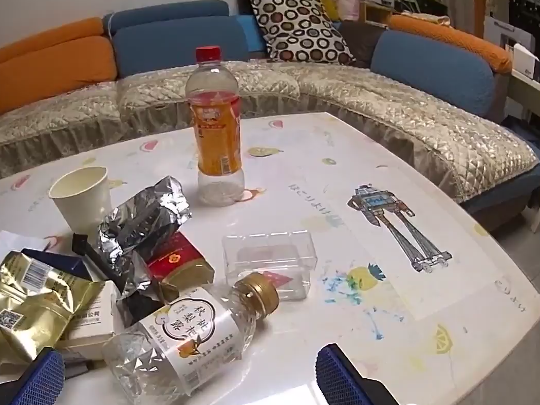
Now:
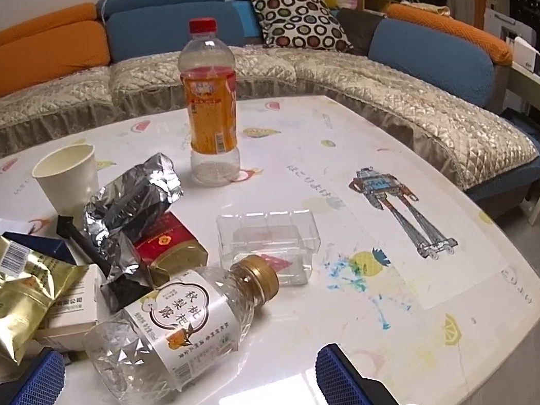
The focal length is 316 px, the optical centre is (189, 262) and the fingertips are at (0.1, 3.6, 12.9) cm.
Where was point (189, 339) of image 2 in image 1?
[198, 349]
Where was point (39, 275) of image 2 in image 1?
[59, 290]
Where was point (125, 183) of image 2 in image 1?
[137, 204]
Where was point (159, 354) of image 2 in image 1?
[171, 362]
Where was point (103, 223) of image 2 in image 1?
[116, 241]
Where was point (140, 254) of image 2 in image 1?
[151, 271]
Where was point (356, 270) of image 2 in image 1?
[352, 285]
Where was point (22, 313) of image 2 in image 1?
[45, 325]
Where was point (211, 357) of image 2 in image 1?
[217, 365]
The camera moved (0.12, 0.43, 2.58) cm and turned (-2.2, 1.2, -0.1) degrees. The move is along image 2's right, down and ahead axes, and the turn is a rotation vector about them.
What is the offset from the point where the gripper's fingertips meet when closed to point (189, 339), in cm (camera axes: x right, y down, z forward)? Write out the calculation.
In image 1: (198, 349)
Lens distortion: small
Corrected for the turn = (198, 349) rotated by (2.2, -1.2, 0.1) degrees = (191, 336)
Disparity in y = 336 − 339 = -3 px, too small to triangulate
Depth ≈ 19.3 cm
Right of the camera = (x − centre x) × depth / focal length = (189 − 189) × 19.3 / 316 = 0.0 cm
Down from the camera = (y − centre y) × depth / focal length = (339 − 262) × 19.3 / 316 = 4.7 cm
Offset = (right, down, depth) − fingertips = (0.0, 4.7, 19.3) − (0.1, 3.6, 12.9) = (-0.1, 1.1, 6.4) cm
Would closing now pinch that exact spot? no
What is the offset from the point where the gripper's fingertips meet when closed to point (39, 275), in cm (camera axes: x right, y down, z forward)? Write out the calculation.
In image 1: (59, 290)
Lens distortion: too large to triangulate
Depth ≈ 24.3 cm
Right of the camera ≈ -12.6 cm
Down from the camera ≈ 1.0 cm
Offset = (right, down, depth) − fingertips = (-12.6, 1.0, 24.3) − (0.1, 3.6, 12.9) = (-12.7, -2.6, 11.4) cm
Would closing now pinch that exact spot? no
